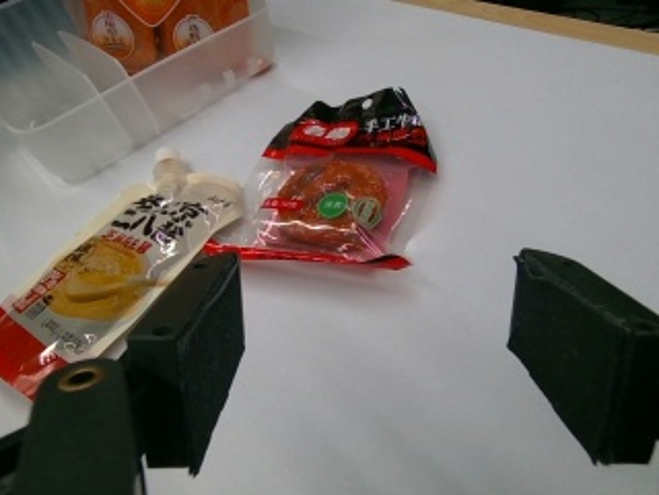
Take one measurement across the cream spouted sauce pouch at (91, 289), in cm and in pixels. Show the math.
Physical size ≈ 16.0 cm
Edge pixels: (0, 377), (212, 175)
Size in the image = √((212 - 0)² + (377 - 175)²) = 293 px
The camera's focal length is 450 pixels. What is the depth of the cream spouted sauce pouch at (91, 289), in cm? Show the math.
Distance = focal length × physical size / size in the image = 450 × 16.0 / 293 = 24.6 cm
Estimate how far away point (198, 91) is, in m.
0.365
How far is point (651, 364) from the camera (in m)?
0.066
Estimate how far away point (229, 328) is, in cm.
8.7
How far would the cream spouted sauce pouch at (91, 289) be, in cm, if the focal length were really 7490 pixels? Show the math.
Distance = focal length × physical size / size in the image = 7490 × 16.0 / 293 = 409.0 cm
